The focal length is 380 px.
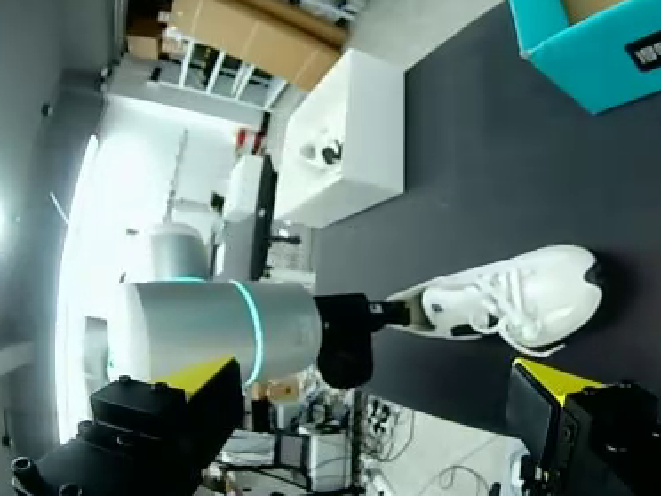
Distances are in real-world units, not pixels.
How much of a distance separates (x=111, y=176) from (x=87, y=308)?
1.671 m

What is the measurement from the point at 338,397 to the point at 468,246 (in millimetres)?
1866

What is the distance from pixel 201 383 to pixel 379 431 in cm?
205.0

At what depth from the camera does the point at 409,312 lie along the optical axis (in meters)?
0.452

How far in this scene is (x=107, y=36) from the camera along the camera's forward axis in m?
3.831

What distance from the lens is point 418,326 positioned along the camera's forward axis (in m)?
0.457

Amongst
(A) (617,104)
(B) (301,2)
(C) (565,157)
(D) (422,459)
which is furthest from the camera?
(B) (301,2)

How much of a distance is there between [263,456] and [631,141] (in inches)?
95.44

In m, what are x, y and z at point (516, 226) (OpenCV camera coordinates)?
(0.251, -0.028, 0.468)

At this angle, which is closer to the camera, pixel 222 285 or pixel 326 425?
pixel 222 285

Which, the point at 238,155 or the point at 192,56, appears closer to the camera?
the point at 192,56

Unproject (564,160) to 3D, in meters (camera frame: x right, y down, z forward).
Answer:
(0.296, -0.111, 0.405)

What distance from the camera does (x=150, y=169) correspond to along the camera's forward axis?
4.493 metres

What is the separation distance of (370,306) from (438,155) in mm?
346

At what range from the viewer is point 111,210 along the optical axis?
4.196 m

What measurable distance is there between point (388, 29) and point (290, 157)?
85.99 inches

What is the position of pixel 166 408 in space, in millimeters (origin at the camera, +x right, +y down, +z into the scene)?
(-38, 36, 74)

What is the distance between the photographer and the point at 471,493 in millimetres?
1263

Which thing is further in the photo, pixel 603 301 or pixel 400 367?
pixel 400 367

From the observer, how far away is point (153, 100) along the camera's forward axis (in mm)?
4578

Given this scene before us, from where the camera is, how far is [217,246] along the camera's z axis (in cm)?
275.4

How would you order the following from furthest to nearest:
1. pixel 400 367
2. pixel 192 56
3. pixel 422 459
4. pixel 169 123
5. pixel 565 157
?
1. pixel 169 123
2. pixel 192 56
3. pixel 422 459
4. pixel 400 367
5. pixel 565 157

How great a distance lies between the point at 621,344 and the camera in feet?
1.008
